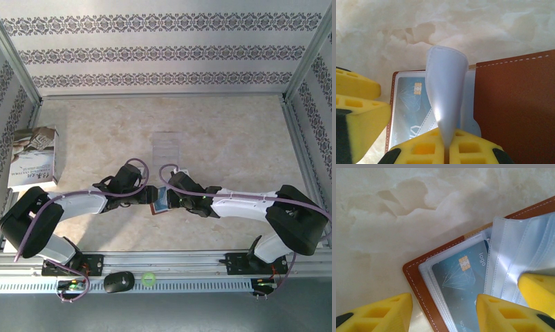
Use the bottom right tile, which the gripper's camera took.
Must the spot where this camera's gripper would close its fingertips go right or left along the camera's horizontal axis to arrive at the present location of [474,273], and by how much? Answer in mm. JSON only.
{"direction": "right", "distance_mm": 26}

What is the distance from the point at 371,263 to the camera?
0.09 m

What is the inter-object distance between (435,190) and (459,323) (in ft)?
0.39

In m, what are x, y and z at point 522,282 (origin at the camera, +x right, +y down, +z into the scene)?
(0.067, 0.026, 0.112)

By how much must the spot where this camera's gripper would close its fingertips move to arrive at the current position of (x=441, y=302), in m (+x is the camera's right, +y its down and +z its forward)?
(-0.002, 0.008, 0.016)

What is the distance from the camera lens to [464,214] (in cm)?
13.5

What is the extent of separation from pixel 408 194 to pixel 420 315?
0.10 m

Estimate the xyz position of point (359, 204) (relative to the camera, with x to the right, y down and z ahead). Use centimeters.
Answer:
(-5.7, -3.2, 9.0)

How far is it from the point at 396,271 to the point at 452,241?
5.6 cm

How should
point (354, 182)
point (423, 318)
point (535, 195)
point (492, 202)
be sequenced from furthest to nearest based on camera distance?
point (535, 195) → point (492, 202) → point (423, 318) → point (354, 182)

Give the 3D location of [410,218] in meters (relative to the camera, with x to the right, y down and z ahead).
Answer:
(-0.026, -0.026, 0.107)

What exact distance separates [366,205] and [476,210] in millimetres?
103

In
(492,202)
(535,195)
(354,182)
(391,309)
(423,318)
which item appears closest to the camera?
(391,309)

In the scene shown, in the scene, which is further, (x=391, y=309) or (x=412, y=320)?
(x=412, y=320)

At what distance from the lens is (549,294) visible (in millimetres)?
87

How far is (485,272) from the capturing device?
125 millimetres

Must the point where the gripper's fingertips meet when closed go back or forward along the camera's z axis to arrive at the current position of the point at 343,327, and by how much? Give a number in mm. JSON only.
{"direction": "back", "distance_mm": 40}

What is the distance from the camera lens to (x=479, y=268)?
0.12 m

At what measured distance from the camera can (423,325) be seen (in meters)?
0.11

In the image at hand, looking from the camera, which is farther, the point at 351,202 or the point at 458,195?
the point at 458,195

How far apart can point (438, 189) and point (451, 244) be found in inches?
1.99

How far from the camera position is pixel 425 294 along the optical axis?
0.353ft

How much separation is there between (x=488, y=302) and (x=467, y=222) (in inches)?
3.30

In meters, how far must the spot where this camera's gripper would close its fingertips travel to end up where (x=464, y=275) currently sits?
0.03

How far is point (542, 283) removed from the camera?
0.319 feet

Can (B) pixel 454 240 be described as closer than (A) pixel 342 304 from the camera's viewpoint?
No

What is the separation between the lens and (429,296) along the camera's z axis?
0.355 feet
